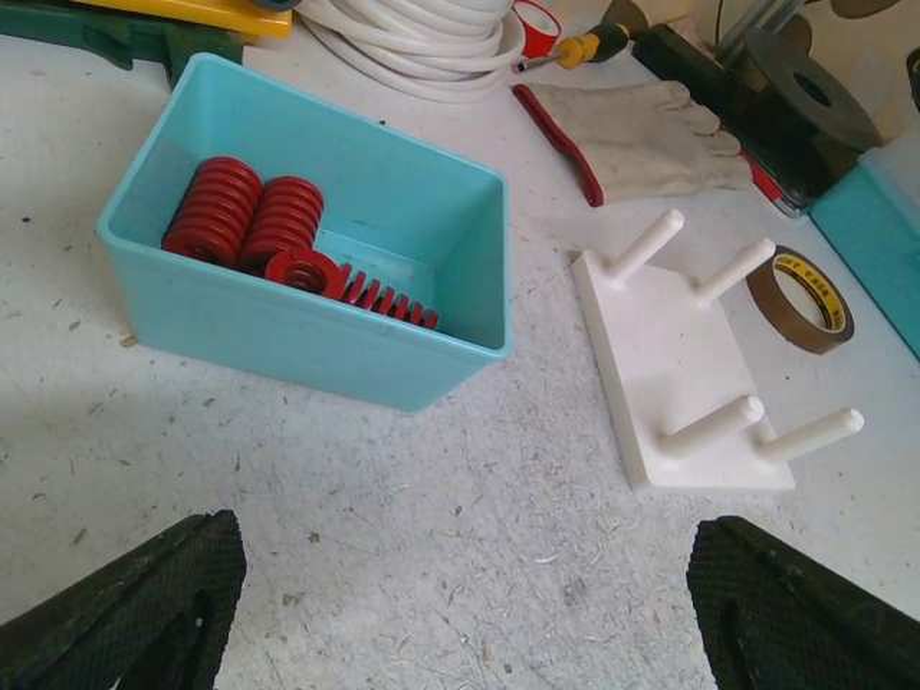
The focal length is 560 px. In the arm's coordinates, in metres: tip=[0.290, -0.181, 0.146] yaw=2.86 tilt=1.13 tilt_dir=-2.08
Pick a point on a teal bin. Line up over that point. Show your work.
Teal bin: at (417, 214)
Where the gripper would land: (309, 656)
Gap right in the picture ≈ 0.013 m
Gap up in the picture ≈ 0.196 m
Picture right, in the arm's axes = (cos(yaw), sin(yaw)) = (cos(2.86), sin(2.86)) = (-0.961, 0.278)
Picture up, in the arm's axes = (-sin(yaw), cos(yaw)) = (-0.278, -0.961)
Move = gap right × picture right + gap up × picture up = 0.013 × (-0.961, 0.278) + 0.196 × (-0.278, -0.961) = (-0.067, -0.185) m
Goal = tip + move = (0.290, -0.181) + (-0.067, -0.185) = (0.223, -0.366) m
Length of the move = √((-0.067)² + (-0.185)²) = 0.197 m
Lined up before the move (within 0.02 m)? 0.197 ≥ 0.02, so no
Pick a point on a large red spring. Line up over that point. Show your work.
Large red spring: at (209, 226)
Where the gripper would land: (309, 656)
Gap right in the picture ≈ -0.074 m
Gap up in the picture ≈ 0.148 m
Picture right, in the arm's axes = (cos(yaw), sin(yaw)) = (cos(2.86), sin(2.86)) = (-0.961, 0.278)
Picture up, in the arm's axes = (-sin(yaw), cos(yaw)) = (-0.278, -0.961)
Move = gap right × picture right + gap up × picture up = -0.074 × (-0.961, 0.278) + 0.148 × (-0.278, -0.961) = (0.030, -0.163) m
Goal = tip + move = (0.290, -0.181) + (0.030, -0.163) = (0.320, -0.344) m
Length of the move = √(0.030² + (-0.163)²) = 0.166 m
Lined up before the move (within 0.02 m)? 0.166 ≥ 0.02, so no
